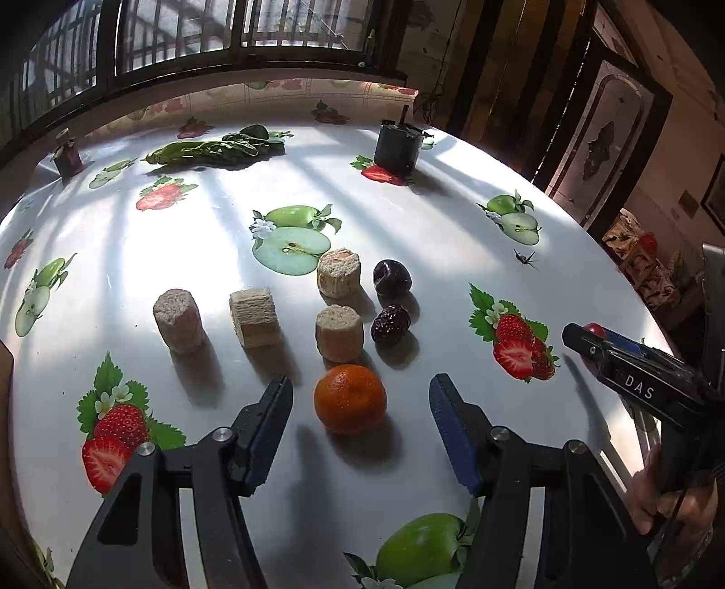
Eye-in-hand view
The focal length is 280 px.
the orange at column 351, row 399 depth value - 113 mm.
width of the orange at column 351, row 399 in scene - 32 mm.
